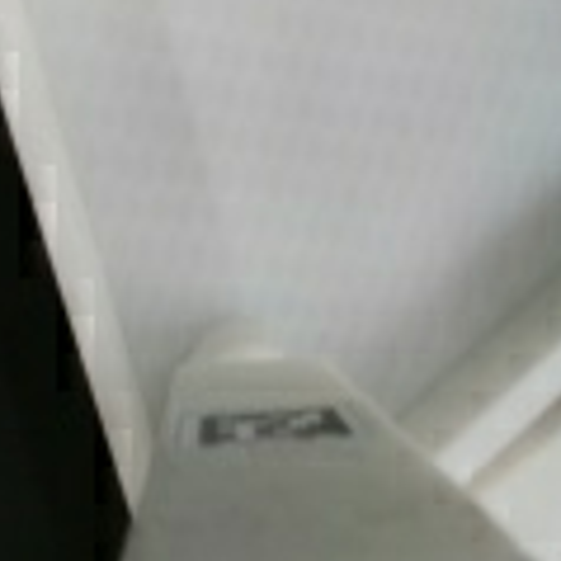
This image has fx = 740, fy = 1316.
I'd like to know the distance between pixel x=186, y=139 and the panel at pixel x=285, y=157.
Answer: Approximately 0.025m
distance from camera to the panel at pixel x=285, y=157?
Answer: Approximately 0.192m
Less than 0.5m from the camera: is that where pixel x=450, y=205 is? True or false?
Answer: True
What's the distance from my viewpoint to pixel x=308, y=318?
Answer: Approximately 0.195m
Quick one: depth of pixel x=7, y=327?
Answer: Approximately 0.183m
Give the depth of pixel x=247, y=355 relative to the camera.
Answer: Approximately 0.188m
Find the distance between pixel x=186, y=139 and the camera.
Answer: Approximately 0.187m
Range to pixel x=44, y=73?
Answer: Approximately 0.180m
